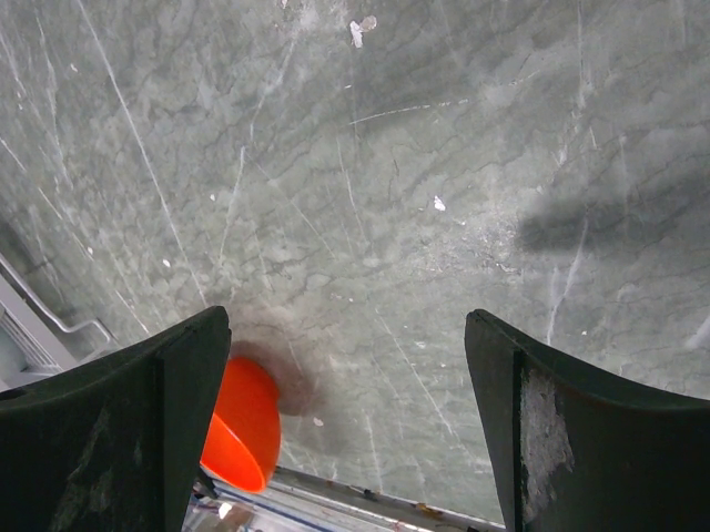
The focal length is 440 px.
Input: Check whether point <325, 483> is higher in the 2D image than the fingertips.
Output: no
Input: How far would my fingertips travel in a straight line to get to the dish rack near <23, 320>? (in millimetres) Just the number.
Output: 408
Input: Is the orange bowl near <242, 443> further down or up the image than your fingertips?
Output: down
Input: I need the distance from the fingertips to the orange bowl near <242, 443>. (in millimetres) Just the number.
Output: 158
